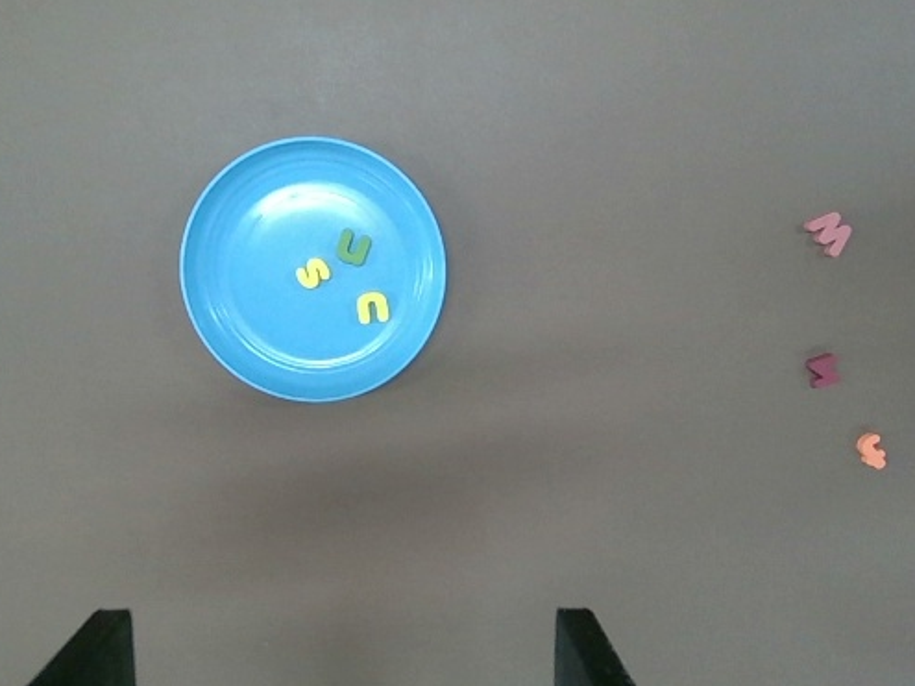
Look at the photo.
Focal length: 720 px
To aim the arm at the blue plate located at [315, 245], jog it 4.9 cm to the left and 11.1 cm up.
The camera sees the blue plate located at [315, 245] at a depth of 54.7 cm.
